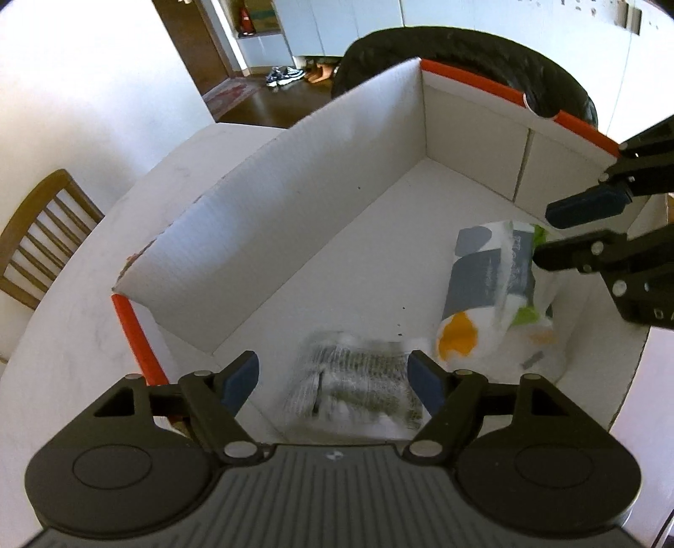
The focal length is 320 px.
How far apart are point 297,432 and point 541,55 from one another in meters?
0.614

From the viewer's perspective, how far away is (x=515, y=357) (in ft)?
0.507

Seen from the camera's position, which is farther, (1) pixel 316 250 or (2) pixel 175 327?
(1) pixel 316 250

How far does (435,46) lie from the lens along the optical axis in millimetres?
407

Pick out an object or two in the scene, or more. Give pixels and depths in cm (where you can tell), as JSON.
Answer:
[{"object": "white table", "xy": [55, 337]}, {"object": "white plastic pouch", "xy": [493, 291], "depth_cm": 16.2}, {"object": "silvery printed packet", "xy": [358, 390], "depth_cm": 18.6}, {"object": "white cardboard box", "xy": [270, 236], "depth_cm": 21.5}]

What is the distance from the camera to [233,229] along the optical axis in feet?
0.623

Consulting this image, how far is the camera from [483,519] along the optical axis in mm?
37

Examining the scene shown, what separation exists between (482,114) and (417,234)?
11.4 centimetres

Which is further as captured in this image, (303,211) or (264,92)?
(264,92)

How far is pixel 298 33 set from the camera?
1.769 m

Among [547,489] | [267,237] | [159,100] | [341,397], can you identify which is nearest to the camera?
[547,489]

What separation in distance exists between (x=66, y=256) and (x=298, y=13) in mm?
2054

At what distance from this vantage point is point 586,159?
5.99 inches

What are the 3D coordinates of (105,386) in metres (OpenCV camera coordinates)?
(-0.231, 0.106, 0.245)

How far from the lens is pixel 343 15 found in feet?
4.817

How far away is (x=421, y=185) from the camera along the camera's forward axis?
0.903ft

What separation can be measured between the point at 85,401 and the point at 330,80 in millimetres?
2401

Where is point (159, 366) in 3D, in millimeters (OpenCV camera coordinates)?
(-81, 39, 127)
